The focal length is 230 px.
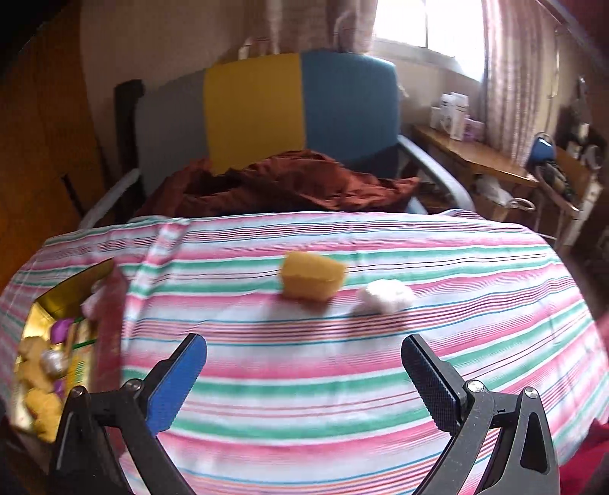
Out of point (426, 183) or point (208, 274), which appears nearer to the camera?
point (208, 274)

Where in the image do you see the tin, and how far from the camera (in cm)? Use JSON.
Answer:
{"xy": [110, 312], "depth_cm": 22.5}

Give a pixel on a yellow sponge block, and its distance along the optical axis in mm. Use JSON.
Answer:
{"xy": [312, 280], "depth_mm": 251}

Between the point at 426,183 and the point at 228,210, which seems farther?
the point at 426,183

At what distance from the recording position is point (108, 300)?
23.9 centimetres

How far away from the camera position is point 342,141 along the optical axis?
0.789 metres

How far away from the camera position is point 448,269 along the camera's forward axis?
0.314 m

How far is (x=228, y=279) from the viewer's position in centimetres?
31.3

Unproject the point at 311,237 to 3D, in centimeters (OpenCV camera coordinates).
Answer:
(1.2, -4.7, 36.9)

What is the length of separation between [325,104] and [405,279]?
0.739 m

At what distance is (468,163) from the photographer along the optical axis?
625mm

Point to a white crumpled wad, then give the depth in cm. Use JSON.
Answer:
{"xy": [384, 297], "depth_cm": 24.7}

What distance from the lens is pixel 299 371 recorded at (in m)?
0.226

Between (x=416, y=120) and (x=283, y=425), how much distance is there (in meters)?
1.367

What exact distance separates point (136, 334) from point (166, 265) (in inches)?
5.10

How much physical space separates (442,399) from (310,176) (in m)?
0.494

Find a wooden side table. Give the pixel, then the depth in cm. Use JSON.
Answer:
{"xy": [476, 160], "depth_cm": 64.2}

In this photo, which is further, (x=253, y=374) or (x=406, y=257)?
(x=406, y=257)

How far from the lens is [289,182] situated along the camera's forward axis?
0.493 meters

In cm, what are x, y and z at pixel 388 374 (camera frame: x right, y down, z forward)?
(8.9, 11.3, 21.7)

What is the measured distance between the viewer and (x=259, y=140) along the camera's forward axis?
30.87 inches
